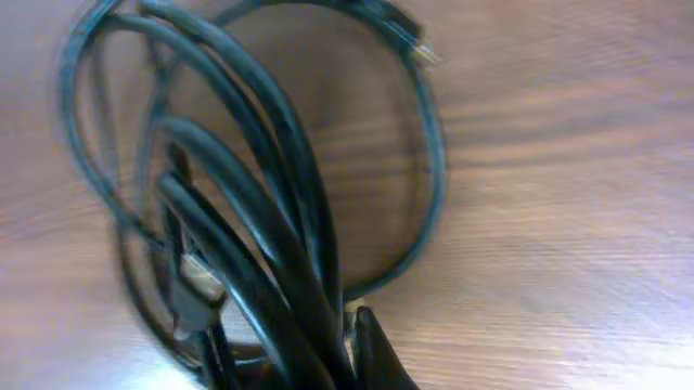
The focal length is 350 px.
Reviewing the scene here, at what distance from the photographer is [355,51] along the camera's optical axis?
0.585ft

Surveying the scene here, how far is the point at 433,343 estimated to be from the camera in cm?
14.7

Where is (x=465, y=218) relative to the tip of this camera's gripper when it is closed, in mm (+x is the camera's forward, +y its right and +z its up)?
(52, 51, 25)

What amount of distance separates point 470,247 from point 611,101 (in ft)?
0.245

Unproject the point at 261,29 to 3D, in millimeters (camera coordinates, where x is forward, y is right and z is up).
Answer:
(208, -49, 97)

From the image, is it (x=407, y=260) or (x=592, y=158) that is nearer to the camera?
(x=592, y=158)

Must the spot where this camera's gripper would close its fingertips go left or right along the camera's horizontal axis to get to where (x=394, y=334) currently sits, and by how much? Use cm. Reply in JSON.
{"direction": "right", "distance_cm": 2.2}

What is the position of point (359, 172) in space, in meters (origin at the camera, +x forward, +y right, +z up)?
(0.170, 0.007, 0.010)

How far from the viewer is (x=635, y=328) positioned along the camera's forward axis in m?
0.118

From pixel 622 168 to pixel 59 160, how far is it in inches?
14.92

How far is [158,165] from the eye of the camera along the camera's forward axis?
9.15 inches

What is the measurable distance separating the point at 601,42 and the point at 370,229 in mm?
117

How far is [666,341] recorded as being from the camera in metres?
0.115

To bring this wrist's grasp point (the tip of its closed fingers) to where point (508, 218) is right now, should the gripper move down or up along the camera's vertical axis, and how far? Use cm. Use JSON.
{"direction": "up", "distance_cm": 2.5}

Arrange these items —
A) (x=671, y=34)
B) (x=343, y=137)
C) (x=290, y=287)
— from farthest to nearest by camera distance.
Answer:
(x=343, y=137) > (x=671, y=34) > (x=290, y=287)

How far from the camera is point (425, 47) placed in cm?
16.2

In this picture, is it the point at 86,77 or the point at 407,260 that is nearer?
the point at 407,260

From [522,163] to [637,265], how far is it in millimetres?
52

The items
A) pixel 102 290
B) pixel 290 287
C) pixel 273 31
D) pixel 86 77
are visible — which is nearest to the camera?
pixel 290 287

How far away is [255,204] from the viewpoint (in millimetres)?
80

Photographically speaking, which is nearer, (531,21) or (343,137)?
(531,21)

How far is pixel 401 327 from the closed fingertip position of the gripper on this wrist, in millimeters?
68

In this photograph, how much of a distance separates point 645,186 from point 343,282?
0.404 ft

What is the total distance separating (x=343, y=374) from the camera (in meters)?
0.062

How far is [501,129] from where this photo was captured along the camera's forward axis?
144mm

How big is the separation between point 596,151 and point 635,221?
2.8 centimetres

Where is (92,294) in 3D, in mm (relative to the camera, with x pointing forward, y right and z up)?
(253, -182, -73)
